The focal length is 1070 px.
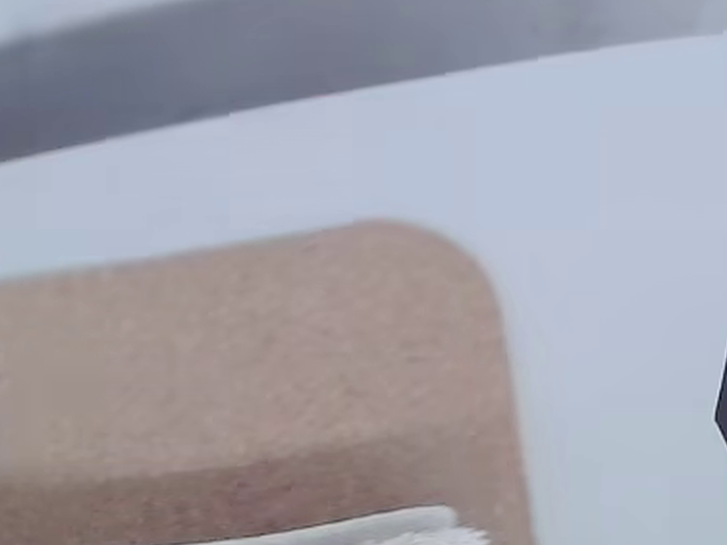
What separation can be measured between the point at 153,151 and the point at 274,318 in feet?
0.282

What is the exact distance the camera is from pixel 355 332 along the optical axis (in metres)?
0.336

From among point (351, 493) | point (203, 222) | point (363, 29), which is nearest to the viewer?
point (351, 493)

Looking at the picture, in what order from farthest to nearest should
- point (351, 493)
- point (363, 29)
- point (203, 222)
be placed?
point (363, 29), point (203, 222), point (351, 493)

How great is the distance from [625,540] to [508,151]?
14.1cm

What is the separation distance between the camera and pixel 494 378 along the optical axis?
0.324 m

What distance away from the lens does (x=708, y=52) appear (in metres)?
0.376

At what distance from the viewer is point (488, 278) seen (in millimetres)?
339

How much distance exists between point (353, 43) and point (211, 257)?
44.0 cm

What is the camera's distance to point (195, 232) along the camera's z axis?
14.23 inches

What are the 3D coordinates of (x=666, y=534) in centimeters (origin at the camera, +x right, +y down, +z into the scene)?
(9.0, 7.9, 29.8)

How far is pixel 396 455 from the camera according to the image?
317mm

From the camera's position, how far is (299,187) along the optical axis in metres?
0.365

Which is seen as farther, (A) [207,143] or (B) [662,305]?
(A) [207,143]

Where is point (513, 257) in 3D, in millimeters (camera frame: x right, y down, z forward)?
(49, -5, 344)

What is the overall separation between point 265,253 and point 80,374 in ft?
0.244

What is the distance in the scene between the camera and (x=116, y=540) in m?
0.314

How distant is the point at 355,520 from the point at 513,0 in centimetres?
51.9

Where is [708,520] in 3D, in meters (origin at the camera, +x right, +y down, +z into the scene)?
(0.104, 0.076, 0.298)

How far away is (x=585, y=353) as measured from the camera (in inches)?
12.88

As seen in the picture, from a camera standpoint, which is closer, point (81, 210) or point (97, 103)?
point (81, 210)

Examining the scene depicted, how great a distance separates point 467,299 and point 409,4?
44.1 cm

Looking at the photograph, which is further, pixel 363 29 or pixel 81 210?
pixel 363 29
